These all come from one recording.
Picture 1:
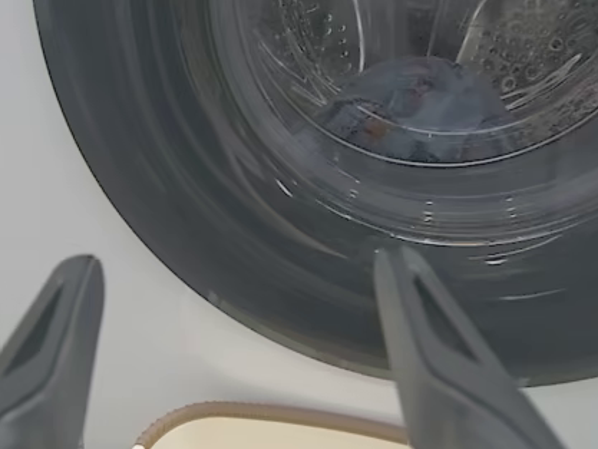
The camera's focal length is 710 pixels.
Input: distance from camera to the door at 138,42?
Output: 0.358m
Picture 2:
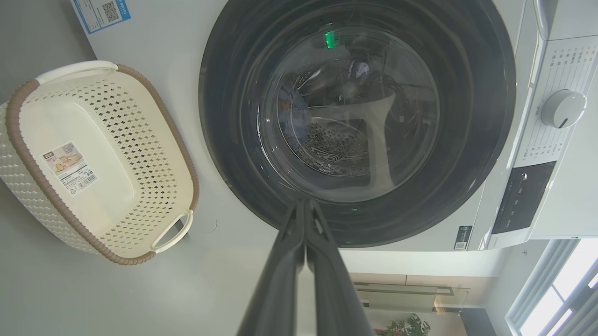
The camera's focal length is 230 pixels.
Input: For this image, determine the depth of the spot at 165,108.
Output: 0.389m
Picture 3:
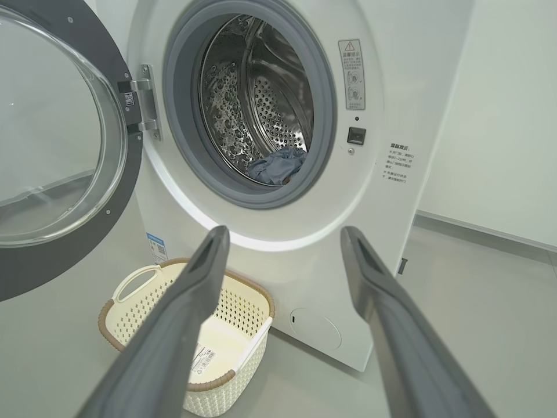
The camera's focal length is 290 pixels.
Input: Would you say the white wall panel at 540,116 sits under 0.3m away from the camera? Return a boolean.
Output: false
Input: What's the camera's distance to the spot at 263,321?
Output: 0.549m
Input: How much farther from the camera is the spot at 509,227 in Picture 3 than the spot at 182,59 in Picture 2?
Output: 0.519m
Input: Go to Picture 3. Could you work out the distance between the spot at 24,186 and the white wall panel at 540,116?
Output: 1.093m
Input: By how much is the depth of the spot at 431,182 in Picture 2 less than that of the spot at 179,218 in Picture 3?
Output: 0.221m
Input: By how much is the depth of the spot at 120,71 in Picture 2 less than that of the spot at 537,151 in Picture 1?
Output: 0.113m
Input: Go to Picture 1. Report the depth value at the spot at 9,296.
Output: 0.481m
